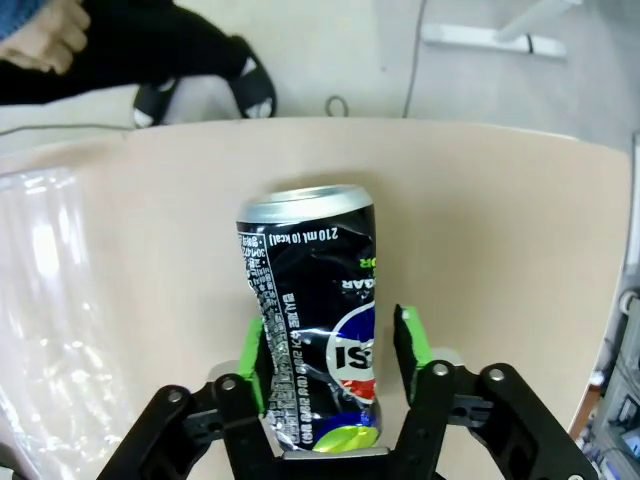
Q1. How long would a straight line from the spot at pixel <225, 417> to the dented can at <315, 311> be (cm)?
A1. Around 4.4 centimeters

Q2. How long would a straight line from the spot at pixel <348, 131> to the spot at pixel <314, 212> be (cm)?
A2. Around 5.0 centimeters

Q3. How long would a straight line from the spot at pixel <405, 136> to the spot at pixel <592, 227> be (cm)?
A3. Around 9.9 centimeters

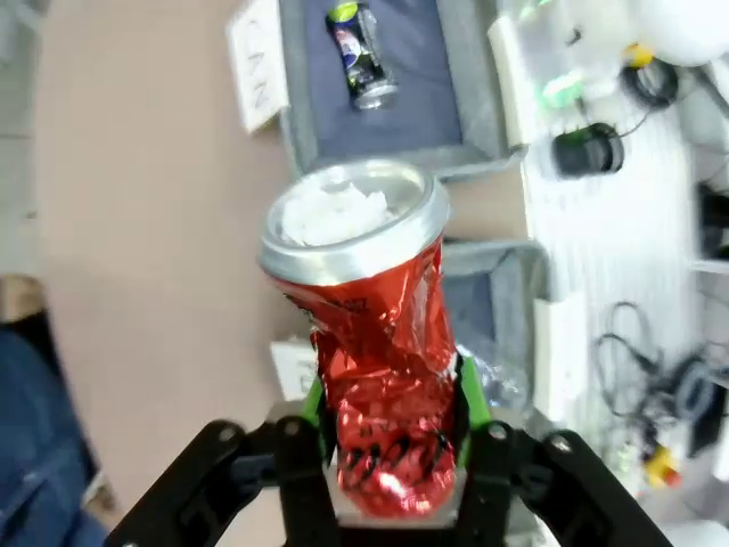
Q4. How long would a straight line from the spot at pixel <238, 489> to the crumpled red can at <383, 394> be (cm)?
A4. Around 5.1 centimeters

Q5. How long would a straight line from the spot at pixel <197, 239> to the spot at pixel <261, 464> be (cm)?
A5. Around 37.2 centimeters

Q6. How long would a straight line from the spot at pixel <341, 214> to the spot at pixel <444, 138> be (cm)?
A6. Around 34.9 centimeters

